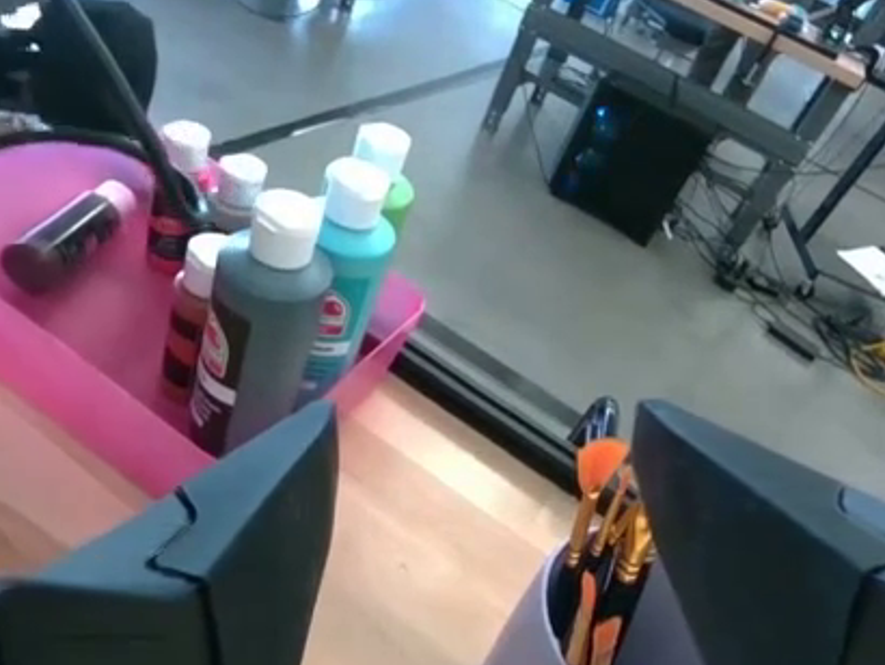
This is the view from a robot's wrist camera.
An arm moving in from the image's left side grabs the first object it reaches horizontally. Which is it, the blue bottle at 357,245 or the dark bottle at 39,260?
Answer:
The dark bottle
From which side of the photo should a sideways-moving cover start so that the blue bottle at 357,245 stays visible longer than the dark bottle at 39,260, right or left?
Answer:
Left
